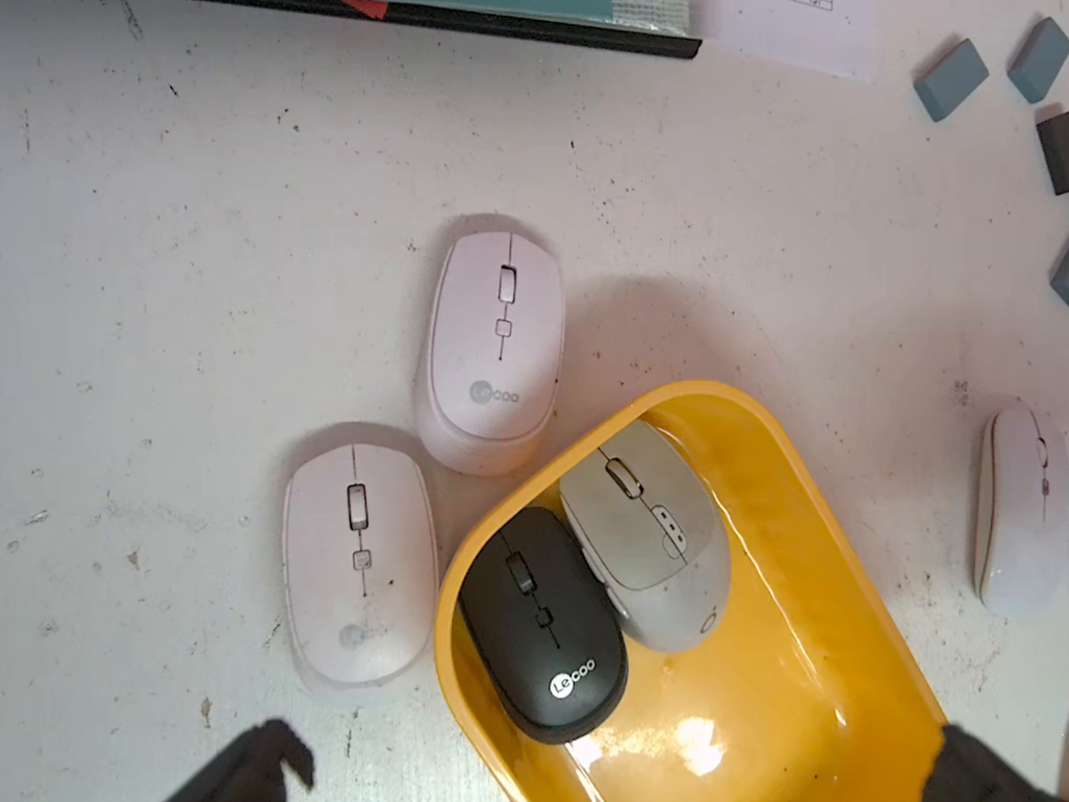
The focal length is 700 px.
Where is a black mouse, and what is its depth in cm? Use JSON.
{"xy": [540, 630], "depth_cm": 29.7}
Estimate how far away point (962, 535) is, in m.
0.410
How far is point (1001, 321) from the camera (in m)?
0.424
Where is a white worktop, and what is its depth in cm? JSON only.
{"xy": [35, 307], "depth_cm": 26.4}
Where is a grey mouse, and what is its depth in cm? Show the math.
Location: (644, 536)
Endpoints: (604, 443), (708, 635)
Span in the image = sqrt((708 - 604)^2 + (635 - 443)^2) = 218 px
Physical span ≈ 9.1 cm
Depth = focal length * physical span / span in the image = 700 * 9.1 / 218 = 29.2 cm
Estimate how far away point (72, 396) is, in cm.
26.6
